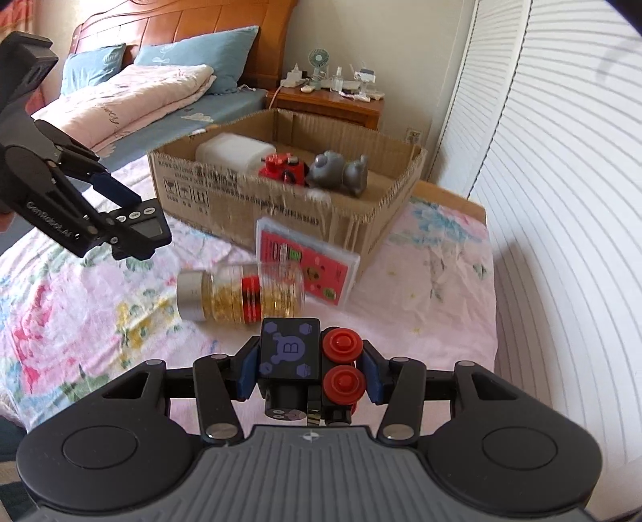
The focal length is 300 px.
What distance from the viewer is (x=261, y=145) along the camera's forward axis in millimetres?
332

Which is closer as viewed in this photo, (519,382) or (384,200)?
(384,200)

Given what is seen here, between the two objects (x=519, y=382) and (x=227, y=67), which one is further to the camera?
(x=227, y=67)

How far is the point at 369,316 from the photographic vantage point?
247 millimetres

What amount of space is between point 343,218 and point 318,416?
14.0cm

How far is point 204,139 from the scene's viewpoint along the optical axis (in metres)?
0.336

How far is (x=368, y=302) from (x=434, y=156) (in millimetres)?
1429

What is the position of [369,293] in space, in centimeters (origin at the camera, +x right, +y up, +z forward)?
(5.3, -1.6, 26.6)

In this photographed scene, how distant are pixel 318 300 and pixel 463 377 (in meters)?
0.180

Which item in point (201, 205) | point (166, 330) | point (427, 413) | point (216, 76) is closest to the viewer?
point (427, 413)

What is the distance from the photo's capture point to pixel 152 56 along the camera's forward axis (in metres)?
1.037

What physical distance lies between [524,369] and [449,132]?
1211 mm

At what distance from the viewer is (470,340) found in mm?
231

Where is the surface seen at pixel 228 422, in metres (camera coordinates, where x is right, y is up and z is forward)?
(-0.019, -0.033, 0.060)

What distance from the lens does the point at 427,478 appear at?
41 millimetres

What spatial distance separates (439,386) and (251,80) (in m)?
1.488

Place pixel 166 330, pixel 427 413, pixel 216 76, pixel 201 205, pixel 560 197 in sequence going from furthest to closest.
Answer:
pixel 216 76
pixel 560 197
pixel 201 205
pixel 166 330
pixel 427 413

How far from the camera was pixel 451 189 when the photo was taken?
1017 millimetres

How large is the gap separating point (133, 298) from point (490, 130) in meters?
0.845

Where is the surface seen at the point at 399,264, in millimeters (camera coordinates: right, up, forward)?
(92, 12, 300)

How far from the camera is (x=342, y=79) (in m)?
1.228

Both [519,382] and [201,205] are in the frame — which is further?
[519,382]

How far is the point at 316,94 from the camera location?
43.43 inches
